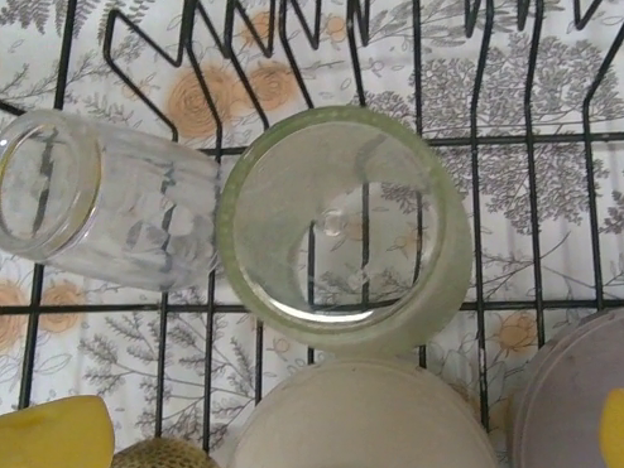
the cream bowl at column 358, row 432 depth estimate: 16 cm.
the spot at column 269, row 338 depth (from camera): 26 cm.
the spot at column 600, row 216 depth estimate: 23 cm.
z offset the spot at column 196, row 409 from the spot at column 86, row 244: 8 cm.
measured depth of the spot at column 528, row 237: 24 cm.
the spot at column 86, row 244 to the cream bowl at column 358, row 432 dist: 12 cm.
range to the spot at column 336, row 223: 26 cm.
